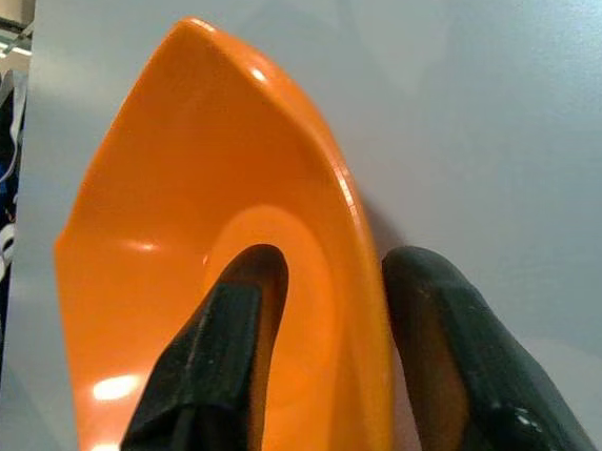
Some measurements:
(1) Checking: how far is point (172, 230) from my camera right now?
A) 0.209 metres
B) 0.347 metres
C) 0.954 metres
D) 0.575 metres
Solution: A) 0.209 metres
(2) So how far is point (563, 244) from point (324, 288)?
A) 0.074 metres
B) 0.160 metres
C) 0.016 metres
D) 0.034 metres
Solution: A) 0.074 metres
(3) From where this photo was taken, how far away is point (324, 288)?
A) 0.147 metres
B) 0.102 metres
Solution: A) 0.147 metres
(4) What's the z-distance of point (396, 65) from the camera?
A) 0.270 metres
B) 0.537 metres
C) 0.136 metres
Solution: C) 0.136 metres
